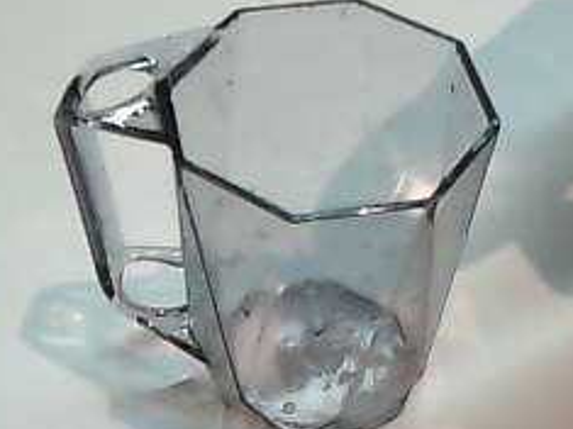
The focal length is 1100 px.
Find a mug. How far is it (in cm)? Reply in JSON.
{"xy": [315, 215], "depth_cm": 24.3}
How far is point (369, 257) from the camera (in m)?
0.258
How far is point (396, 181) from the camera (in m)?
0.305
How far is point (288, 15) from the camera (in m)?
0.279
